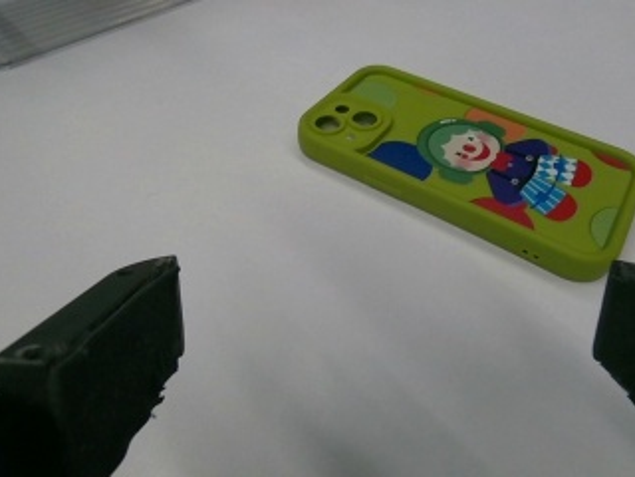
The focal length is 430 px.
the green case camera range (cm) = 18.6
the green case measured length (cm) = 15.0
